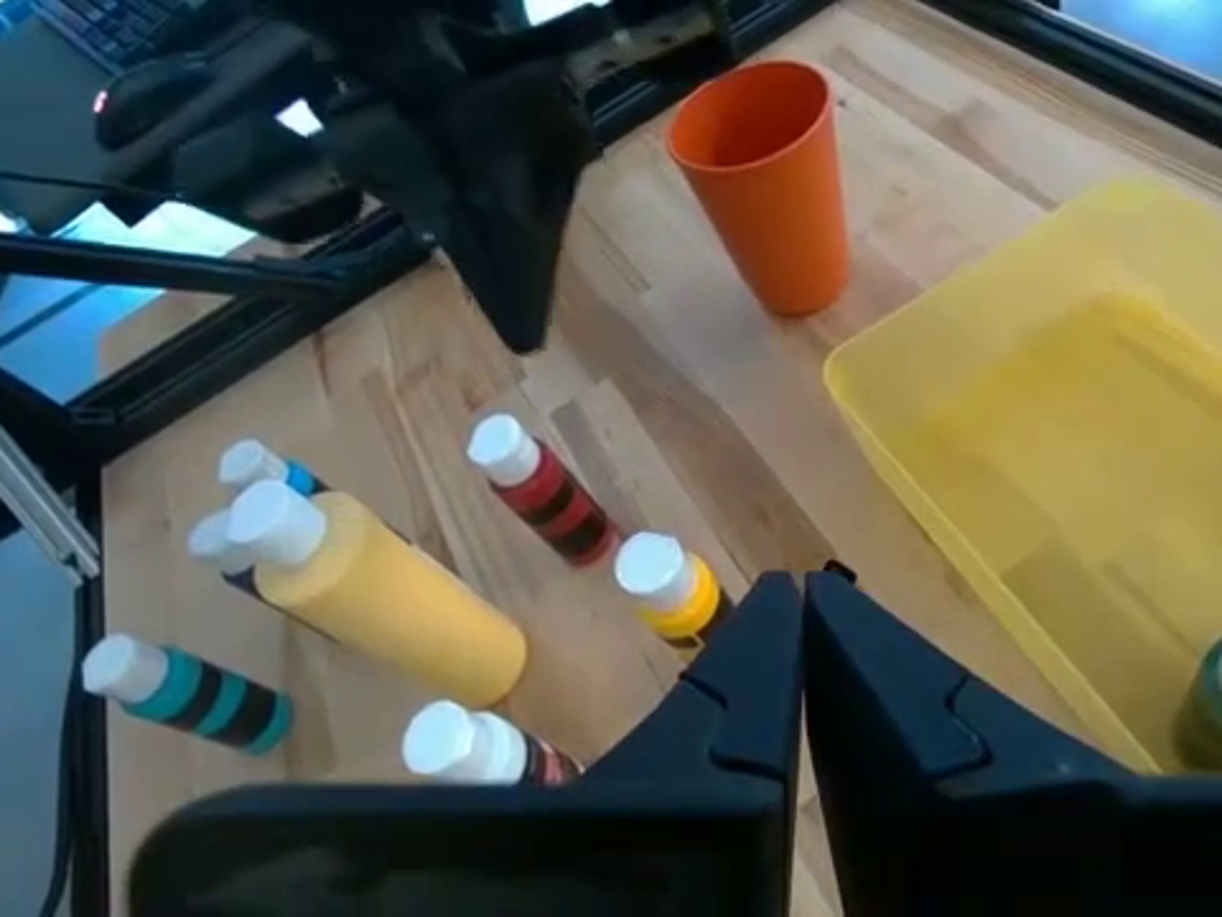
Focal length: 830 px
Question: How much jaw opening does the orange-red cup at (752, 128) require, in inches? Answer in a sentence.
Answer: The orange-red cup at (752, 128) is roughly 2.8 in across.

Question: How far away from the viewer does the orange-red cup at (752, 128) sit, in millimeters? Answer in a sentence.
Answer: The range from the camera to the orange-red cup at (752, 128) is 453 mm.

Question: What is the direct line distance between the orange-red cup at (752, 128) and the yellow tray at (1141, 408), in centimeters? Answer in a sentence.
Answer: A straight line from the orange-red cup at (752, 128) to the yellow tray at (1141, 408) would be 25.0 cm long.

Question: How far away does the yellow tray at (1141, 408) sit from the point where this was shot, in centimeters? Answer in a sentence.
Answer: The z-distance from the camera to the yellow tray at (1141, 408) is 39.6 cm.

